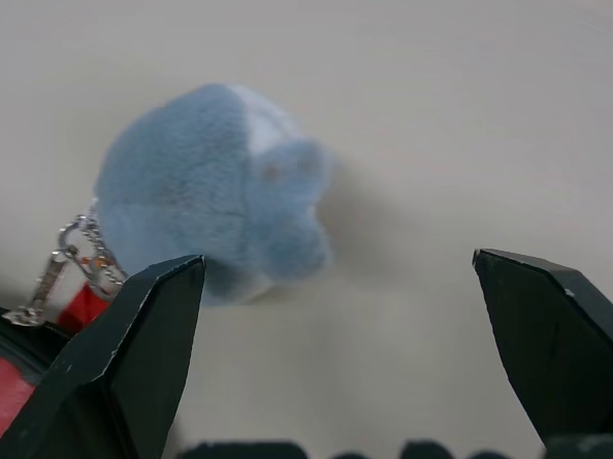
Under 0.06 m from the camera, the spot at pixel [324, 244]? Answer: No
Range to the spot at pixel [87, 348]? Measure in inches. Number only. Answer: 2.4
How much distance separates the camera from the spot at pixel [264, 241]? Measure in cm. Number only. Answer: 10.3
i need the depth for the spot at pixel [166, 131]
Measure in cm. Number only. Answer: 10.9
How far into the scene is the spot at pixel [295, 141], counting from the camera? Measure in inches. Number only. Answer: 4.3
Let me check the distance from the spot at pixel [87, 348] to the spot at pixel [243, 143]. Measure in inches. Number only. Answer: 2.5
